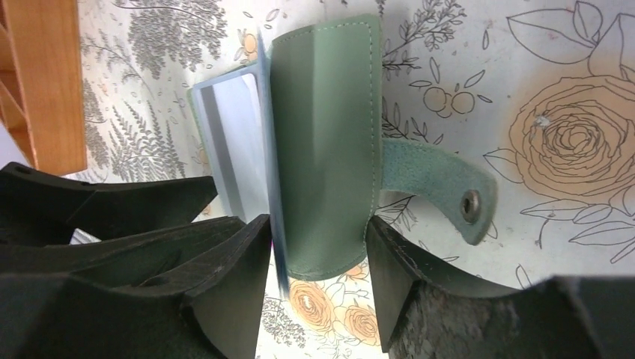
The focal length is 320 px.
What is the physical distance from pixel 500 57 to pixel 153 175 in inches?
11.36

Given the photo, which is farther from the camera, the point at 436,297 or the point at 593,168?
the point at 593,168

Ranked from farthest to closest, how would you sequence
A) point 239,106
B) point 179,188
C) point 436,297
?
1. point 179,188
2. point 239,106
3. point 436,297

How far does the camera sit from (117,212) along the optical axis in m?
0.206

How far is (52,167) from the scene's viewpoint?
373mm

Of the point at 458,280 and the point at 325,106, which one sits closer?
the point at 458,280

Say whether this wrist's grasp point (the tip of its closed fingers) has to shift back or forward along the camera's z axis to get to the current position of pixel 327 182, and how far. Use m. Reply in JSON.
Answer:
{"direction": "back", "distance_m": 0.024}

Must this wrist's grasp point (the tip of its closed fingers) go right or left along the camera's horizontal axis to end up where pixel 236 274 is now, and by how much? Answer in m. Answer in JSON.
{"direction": "left", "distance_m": 0.022}

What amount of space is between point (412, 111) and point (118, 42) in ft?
0.832

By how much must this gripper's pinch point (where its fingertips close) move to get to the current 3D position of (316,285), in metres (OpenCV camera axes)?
(-0.002, 0.046, 0.054)

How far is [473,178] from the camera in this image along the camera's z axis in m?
0.114

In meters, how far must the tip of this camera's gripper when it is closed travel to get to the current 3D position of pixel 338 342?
0.104

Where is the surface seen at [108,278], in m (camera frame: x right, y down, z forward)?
(-0.095, 0.043, 0.143)

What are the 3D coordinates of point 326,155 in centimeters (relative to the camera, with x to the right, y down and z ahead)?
(0.2, -1.0, 12.2)

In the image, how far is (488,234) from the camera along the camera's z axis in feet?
0.423

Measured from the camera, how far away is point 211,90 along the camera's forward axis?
0.627ft

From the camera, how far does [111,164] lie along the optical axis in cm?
35.3

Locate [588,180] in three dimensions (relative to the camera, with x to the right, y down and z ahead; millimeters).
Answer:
(87, -1, 104)

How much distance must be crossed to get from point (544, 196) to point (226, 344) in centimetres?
11.3

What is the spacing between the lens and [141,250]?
14.7 centimetres

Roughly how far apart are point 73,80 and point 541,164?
40.1cm

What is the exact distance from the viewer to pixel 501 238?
12.6cm

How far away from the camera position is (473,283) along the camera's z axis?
0.242ft

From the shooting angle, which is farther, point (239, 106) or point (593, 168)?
point (239, 106)

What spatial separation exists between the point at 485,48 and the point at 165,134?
23.7 centimetres

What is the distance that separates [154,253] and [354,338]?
0.412 ft

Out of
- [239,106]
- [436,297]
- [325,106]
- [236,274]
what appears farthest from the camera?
[239,106]
